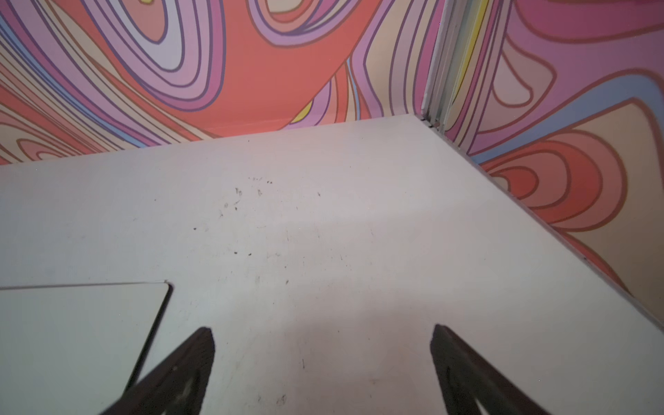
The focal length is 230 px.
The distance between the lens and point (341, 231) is 23.4 cm.
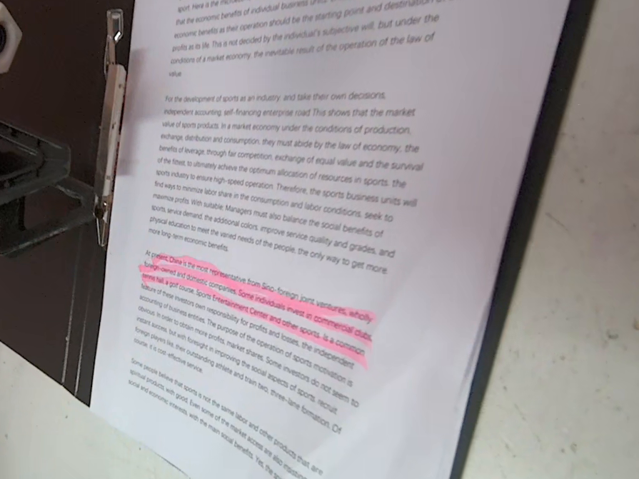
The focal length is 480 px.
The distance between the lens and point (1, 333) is 36.0 cm.
